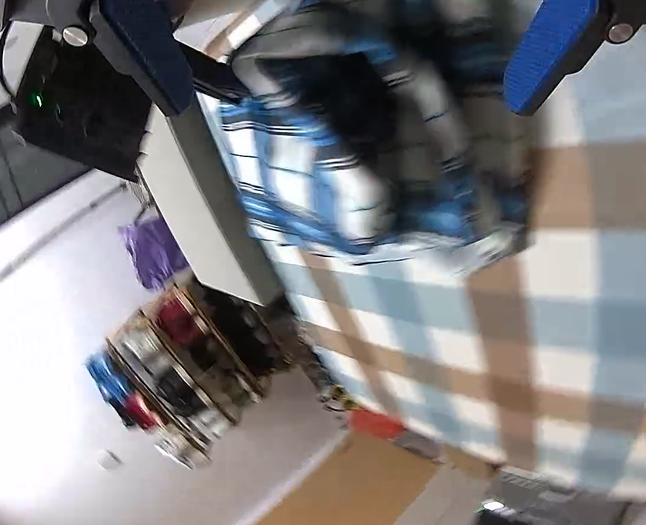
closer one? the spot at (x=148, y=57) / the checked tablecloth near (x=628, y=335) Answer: spot at (x=148, y=57)
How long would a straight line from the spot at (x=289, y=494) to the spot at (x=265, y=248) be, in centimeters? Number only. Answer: 196.3
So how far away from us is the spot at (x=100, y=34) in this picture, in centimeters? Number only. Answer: 5.8
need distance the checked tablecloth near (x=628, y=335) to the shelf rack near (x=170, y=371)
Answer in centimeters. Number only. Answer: 143.7
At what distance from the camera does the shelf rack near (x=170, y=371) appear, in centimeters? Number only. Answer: 131.3
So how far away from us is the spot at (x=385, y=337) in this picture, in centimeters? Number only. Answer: 46.4
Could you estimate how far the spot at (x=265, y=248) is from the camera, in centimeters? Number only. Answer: 58.2
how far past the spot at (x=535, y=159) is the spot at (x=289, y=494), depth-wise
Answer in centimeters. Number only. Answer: 170.8
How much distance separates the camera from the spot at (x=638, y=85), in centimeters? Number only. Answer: 11.6
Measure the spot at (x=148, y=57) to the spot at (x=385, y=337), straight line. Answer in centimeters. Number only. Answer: 43.6
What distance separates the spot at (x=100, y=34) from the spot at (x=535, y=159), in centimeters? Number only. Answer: 22.5
